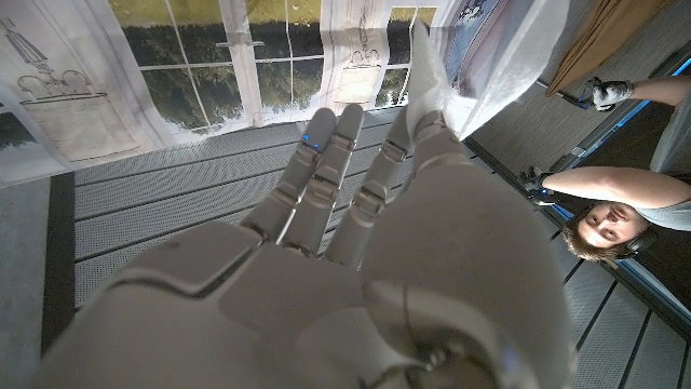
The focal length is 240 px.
The surface at (310, 75) and the surface at (122, 243): distance?
1.13 m

How far does the camera sit from the surface at (487, 131)?
2.02 m

Depth to the surface at (122, 243), please.
1.06 m

Compare the depth of the surface at (587, 53) and the surface at (542, 162); which is closer to the camera?
The surface at (587, 53)

How far is the surface at (487, 131) from the surface at (542, 162)?
0.46 m

